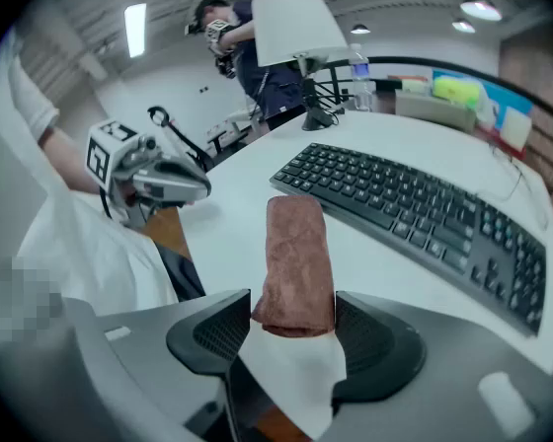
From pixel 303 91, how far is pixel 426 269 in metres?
0.46

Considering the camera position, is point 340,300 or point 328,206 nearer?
point 340,300

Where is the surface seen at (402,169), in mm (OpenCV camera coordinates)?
(172, -72, 158)

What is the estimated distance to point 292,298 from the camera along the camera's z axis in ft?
0.31

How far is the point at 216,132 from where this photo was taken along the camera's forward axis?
9.704 feet

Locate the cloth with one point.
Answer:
(291, 257)

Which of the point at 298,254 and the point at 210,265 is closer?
the point at 298,254

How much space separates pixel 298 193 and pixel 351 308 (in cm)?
16.1

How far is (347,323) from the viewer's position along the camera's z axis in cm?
8.3

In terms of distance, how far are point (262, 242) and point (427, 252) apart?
0.19 m

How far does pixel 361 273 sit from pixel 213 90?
12.895ft

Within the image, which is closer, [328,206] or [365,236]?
[365,236]

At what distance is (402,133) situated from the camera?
0.24m

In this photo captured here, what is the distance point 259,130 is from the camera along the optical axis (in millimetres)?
1148

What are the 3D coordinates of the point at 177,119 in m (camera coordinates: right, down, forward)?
(-2.015, -1.990, 2.364)

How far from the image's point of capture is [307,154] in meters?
0.26

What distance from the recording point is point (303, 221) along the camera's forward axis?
11.5cm

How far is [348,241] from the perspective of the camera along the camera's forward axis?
153 millimetres
